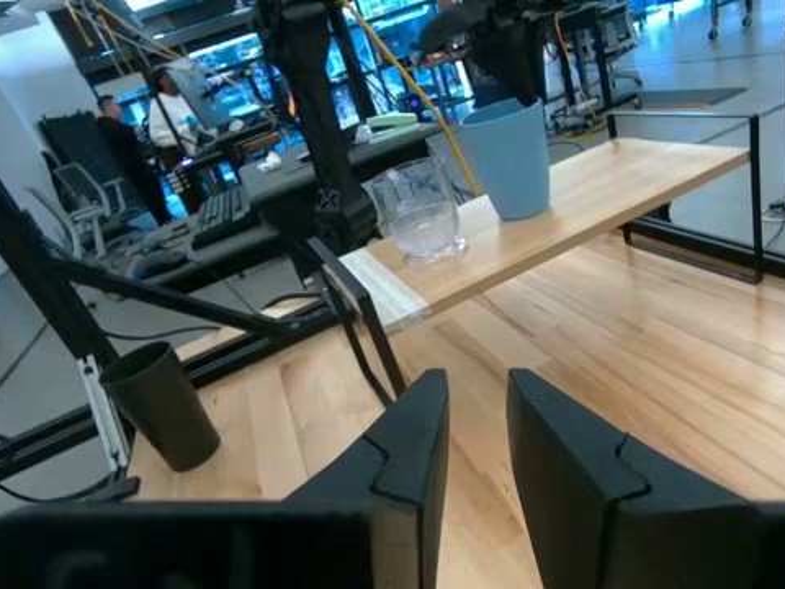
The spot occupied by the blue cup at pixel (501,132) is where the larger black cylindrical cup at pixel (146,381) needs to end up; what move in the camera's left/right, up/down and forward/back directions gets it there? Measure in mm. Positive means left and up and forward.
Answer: [-348, 232, -51]
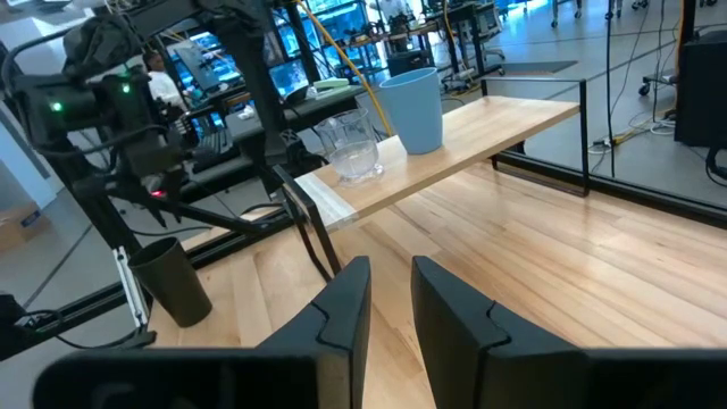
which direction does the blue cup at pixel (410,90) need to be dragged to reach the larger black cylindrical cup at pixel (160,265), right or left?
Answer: left
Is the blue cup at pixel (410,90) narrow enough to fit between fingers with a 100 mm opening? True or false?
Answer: true
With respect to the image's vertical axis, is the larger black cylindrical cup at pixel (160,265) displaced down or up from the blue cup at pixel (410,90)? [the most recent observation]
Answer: down
